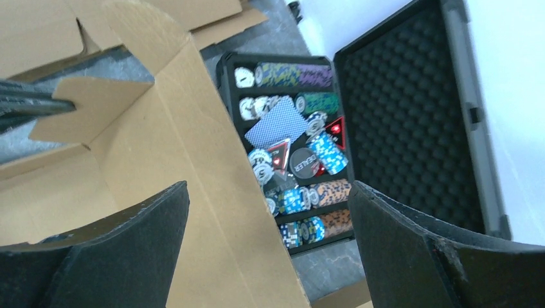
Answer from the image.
Prompt: If the foam-lined black case near [417, 128] swapped spots with whatever lies at the centre of the frame, would the centre item head left or right?
Response: right

Prompt: In an unaltered print of this photo, which half, right or left, should you tell a friend to check for the part of the box near [148, 134]?
Response: left

Prompt: Which way does the foam-lined black case near [417, 128] travel if it's shoved outward, away from the photo's middle, left or right?
Response: right

